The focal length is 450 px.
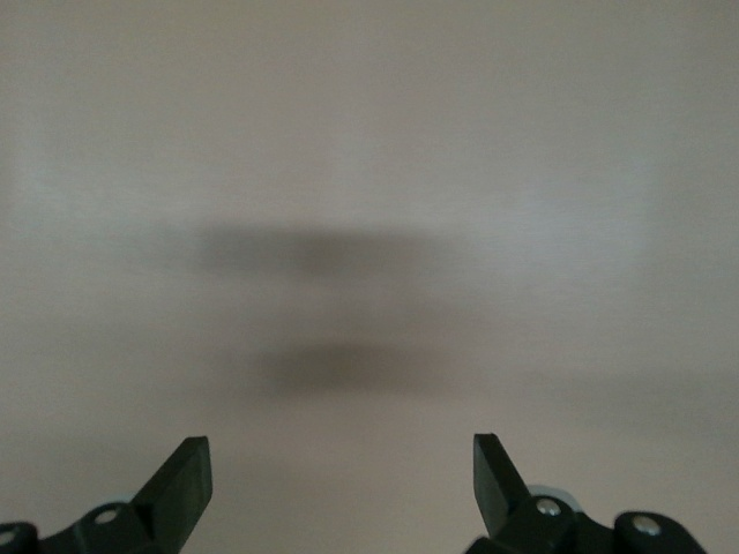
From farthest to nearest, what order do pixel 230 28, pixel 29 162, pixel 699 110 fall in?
pixel 29 162
pixel 230 28
pixel 699 110

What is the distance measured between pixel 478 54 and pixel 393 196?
0.101m

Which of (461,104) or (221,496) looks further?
(221,496)

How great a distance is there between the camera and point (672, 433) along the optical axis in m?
0.280

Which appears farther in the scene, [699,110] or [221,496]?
[221,496]

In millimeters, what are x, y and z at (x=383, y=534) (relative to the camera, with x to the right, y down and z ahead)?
(8, 177, 307)

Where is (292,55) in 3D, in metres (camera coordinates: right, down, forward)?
(-0.051, -0.144, 0.286)

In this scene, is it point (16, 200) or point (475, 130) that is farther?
point (16, 200)

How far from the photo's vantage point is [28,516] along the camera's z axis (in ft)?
1.099

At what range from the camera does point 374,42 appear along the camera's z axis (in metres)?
0.280

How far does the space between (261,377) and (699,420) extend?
0.283 meters

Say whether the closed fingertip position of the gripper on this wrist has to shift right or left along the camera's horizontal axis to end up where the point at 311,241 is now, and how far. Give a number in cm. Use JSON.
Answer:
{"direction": "left", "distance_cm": 2.9}

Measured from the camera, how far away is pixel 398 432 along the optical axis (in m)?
0.300

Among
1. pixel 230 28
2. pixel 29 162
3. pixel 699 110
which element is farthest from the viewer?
pixel 29 162

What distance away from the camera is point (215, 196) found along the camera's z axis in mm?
299

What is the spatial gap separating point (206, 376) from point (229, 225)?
0.107 m

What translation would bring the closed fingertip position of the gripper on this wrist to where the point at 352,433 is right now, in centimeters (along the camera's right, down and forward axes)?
(-0.2, 4.5, 13.9)

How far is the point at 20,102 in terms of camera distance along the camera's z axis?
309mm

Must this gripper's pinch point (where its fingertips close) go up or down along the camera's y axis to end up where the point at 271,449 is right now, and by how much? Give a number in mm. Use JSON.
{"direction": "down", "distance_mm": 59}

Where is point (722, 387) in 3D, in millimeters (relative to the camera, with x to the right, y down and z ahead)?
(217, 67, 274)

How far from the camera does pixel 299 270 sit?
0.297m

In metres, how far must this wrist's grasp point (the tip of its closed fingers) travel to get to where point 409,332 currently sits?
0.136

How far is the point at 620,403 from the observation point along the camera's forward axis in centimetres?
28.2

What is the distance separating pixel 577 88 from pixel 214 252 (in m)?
0.254

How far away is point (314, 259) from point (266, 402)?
0.105m

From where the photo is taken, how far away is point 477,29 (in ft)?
0.894

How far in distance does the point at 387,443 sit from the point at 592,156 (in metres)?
0.226
